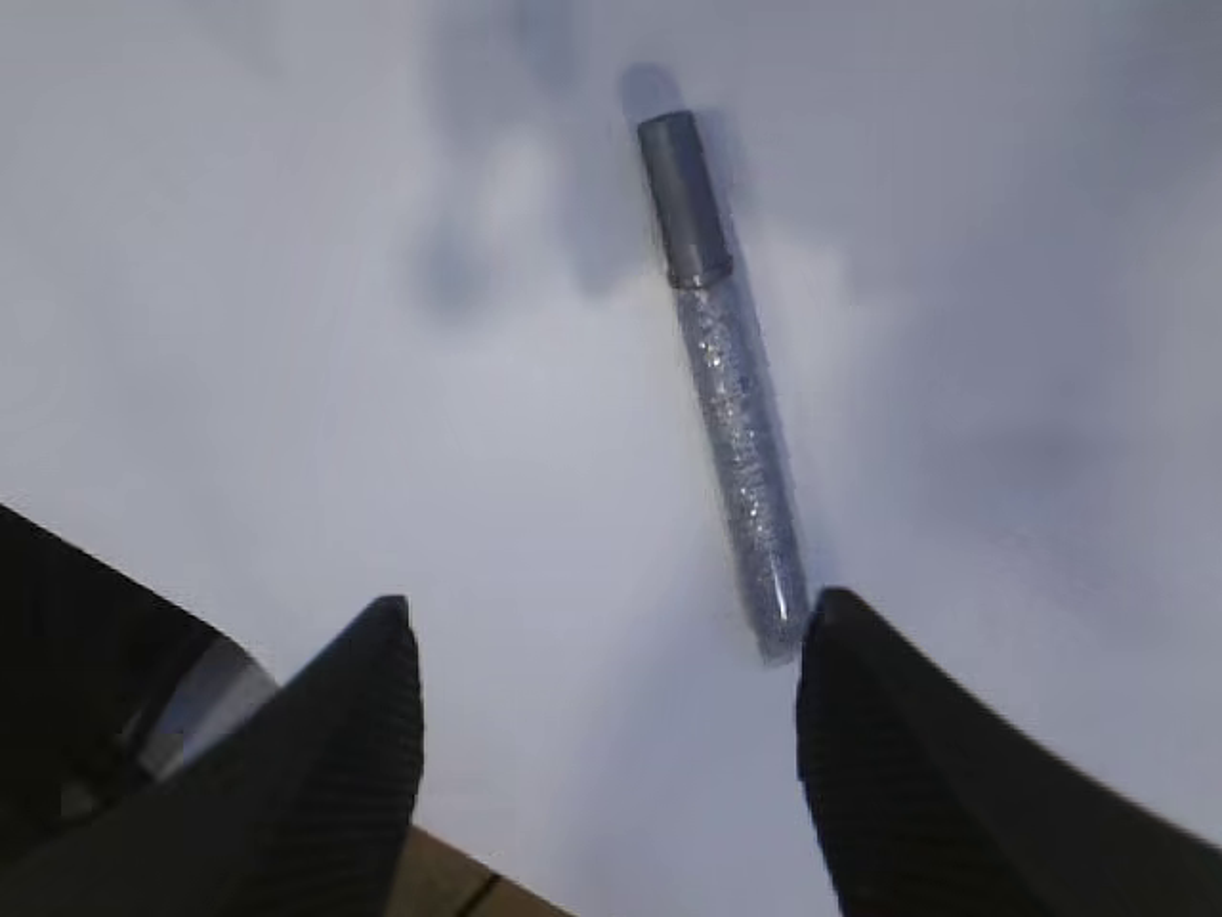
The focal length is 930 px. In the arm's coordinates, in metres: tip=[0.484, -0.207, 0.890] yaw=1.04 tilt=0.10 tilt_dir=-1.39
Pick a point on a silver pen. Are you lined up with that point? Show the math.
Silver pen: pixel (726, 365)
Spot straight below the gripper: (631, 332)
Gap right in the image ≈ 0.020 m
Gap up in the image ≈ -0.002 m
Image right, in the arm's axes = (cos(yaw), sin(yaw)) = (cos(1.04), sin(1.04)) = (0.506, 0.862)
Image up, in the arm's axes = (-sin(yaw), cos(yaw)) = (-0.862, 0.506)
Move = gap right × image right + gap up × image up = 0.020 × (0.506, 0.862) + (-0.002) × (-0.862, 0.506) = (0.012, 0.016) m
New position = tip + move = (0.484, -0.207) + (0.012, 0.016) = (0.496, -0.191) m
Length of the move = √(0.012² + 0.016²) = 0.02000 m
Lined up (within 0.02 m)? 0.02000 ≥ 0.02, so no
